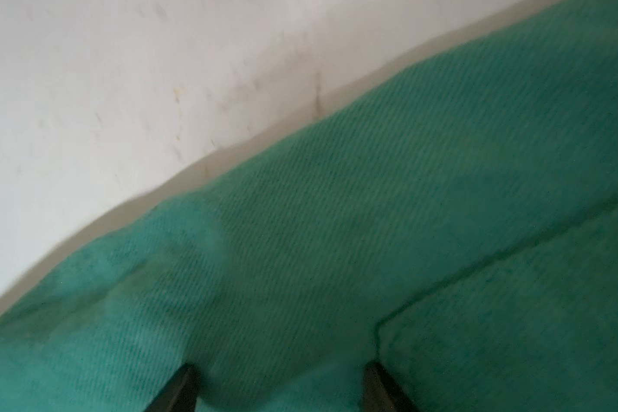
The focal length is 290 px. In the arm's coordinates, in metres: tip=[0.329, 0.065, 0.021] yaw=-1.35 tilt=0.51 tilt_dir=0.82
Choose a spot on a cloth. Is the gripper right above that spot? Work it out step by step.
Cloth: pixel (476, 242)
Going straight down, the gripper lands at: (274, 382)
Gap right in the picture ≈ 0.057 m
Gap up in the picture ≈ 0.044 m
Picture right, in the arm's axes = (cos(yaw), sin(yaw)) = (cos(-1.35), sin(-1.35)) = (0.219, -0.976)
Picture up, in the arm's axes = (-sin(yaw), cos(yaw)) = (0.976, 0.219)
Move = gap right * picture right + gap up * picture up = 0.057 * (0.219, -0.976) + 0.044 * (0.976, 0.219) = (0.055, -0.046) m
Target = tip + move = (0.329, 0.065) + (0.055, -0.046) = (0.384, 0.019) m
Length of the move = sqrt(0.055^2 + (-0.046)^2) = 0.072 m
Lined up (within 0.02 m)? 0.072 >= 0.02, so no
